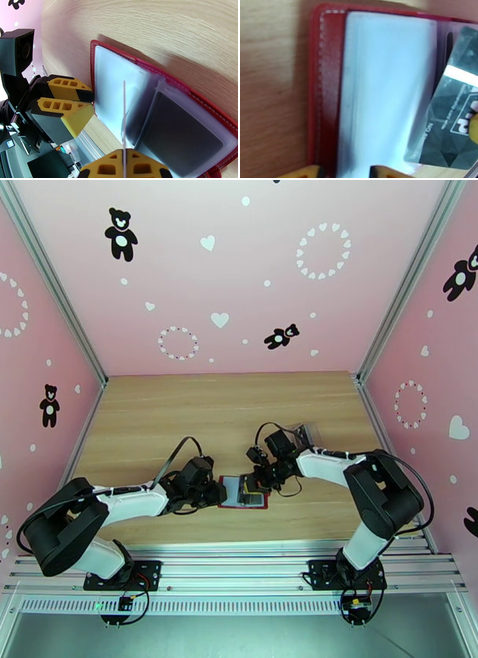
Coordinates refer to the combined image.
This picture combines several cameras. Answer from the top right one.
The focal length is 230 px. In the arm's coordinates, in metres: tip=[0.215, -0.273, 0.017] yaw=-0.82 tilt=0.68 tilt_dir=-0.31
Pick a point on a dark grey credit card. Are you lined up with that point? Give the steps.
Dark grey credit card: pixel (468, 99)
Going straight down, the gripper lands at: (342, 169)
Gap right in the picture ≈ 0.069 m
Gap up in the picture ≈ 0.024 m
Picture right, in the arm's axes = (cos(yaw), sin(yaw)) = (cos(-0.82), sin(-0.82)) = (0.682, -0.731)
Picture up, in the arm's axes = (-sin(yaw), cos(yaw)) = (0.731, 0.682)
Move = gap right × picture right + gap up × picture up = 0.069 × (0.682, -0.731) + 0.024 × (0.731, 0.682) = (0.065, -0.034) m
Goal = tip + move = (0.215, -0.273) + (0.065, -0.034) = (0.280, -0.307) m
Distance to move = √(0.065² + (-0.034)²) = 0.073 m
Lined up (within 0.02 m)? 0.073 ≥ 0.02, so no
